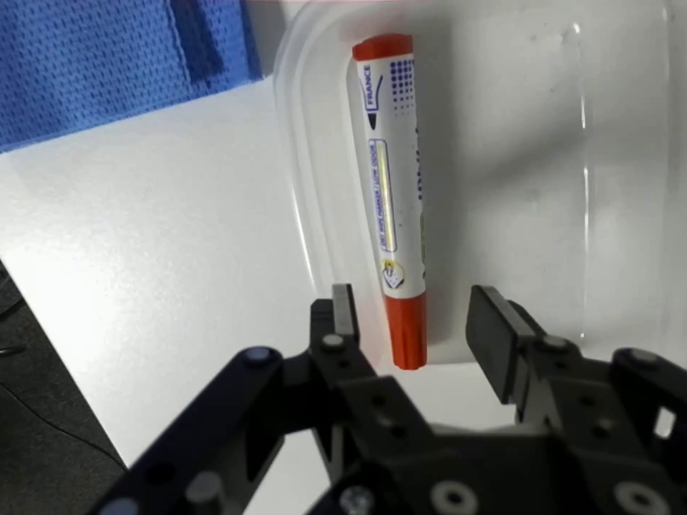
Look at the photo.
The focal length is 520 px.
Q: How far into the scene is the marker at [391, 179], counting from the camera? Round it.
A: ~20 cm.
Q: Judging from the image, how far is the marker at [391, 179] from the point at [79, 233]? Round it.
A: ~15 cm.
Q: The point at [300, 384] vs the point at [200, 172], which is nearer the lens?
A: The point at [300, 384].
Q: What's the camera depth reading for the point at [219, 203]? Round it.
A: ~23 cm.
Q: Does the point at [180, 438] sit beyond the 20 cm mark from the camera?
A: No.
